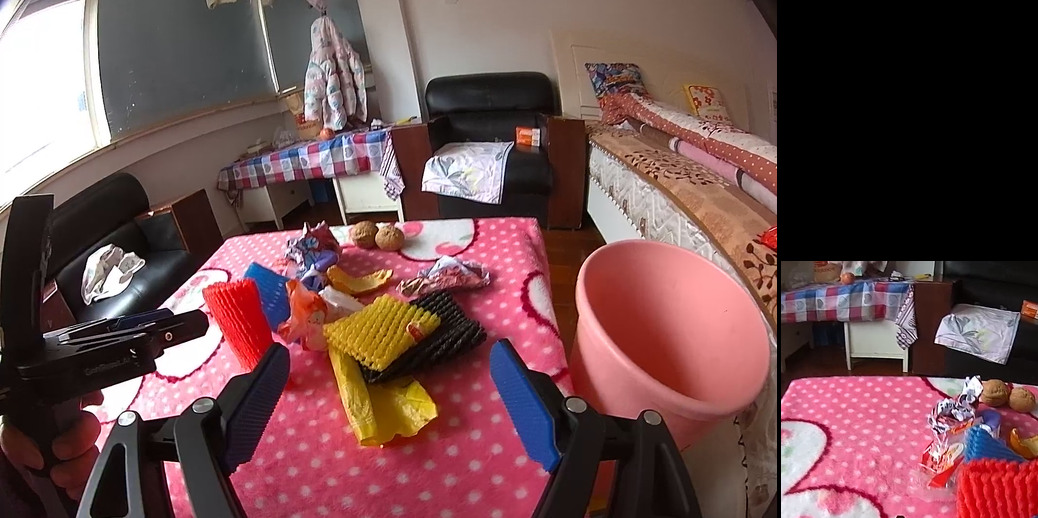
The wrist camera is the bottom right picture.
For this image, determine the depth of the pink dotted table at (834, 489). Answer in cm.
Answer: I'd say 22.9 cm.
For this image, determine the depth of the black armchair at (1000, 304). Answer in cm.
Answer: 160.9 cm or so.
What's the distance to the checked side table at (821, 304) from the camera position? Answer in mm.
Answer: I'd say 1437 mm.
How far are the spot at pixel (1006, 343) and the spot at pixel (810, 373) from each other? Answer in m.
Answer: 1.190 m
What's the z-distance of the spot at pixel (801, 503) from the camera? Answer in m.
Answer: I'd estimate 0.214 m.
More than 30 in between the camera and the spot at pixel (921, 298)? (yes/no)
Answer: Yes.
